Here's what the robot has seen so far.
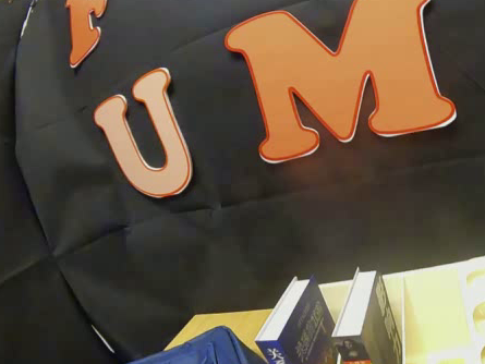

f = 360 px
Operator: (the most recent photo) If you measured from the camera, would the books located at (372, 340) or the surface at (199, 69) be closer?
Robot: books located at (372, 340)
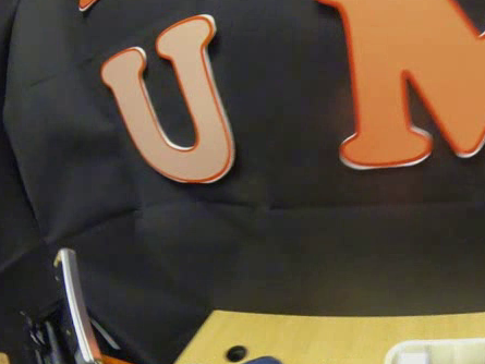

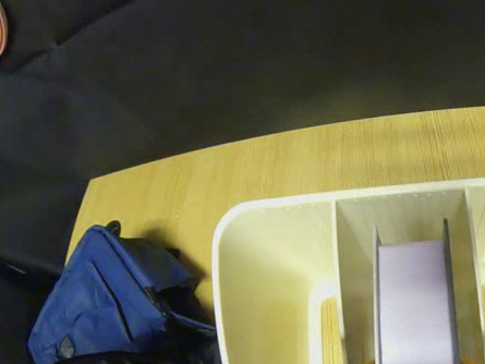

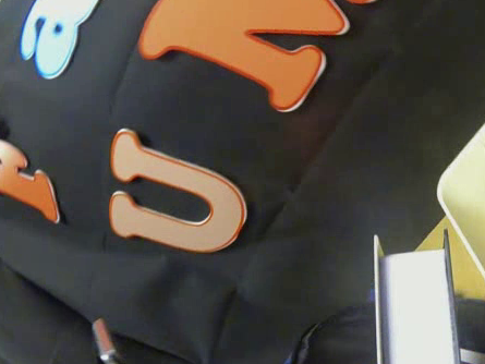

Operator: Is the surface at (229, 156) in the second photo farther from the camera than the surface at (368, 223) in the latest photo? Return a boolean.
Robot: False
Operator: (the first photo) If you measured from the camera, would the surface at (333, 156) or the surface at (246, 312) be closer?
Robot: surface at (333, 156)
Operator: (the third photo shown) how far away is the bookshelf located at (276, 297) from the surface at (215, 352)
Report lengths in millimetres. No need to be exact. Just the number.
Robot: 124
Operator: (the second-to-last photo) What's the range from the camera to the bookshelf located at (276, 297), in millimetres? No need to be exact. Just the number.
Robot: 295
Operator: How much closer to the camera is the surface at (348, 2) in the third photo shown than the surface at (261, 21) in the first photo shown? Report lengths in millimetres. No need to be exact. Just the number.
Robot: 310
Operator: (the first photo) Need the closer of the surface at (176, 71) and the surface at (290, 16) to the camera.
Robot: surface at (290, 16)
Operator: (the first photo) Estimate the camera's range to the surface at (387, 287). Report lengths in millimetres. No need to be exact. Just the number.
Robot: 450
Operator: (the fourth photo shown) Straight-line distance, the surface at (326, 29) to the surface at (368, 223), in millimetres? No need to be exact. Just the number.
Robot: 422
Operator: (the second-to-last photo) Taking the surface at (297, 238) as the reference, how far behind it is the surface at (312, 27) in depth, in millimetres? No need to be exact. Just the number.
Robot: 48
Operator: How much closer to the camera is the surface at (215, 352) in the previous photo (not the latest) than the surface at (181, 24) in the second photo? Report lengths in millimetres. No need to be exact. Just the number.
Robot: 123
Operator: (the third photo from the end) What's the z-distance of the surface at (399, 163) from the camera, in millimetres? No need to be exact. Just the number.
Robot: 425
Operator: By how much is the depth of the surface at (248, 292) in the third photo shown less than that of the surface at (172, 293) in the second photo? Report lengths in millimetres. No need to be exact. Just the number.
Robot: 549
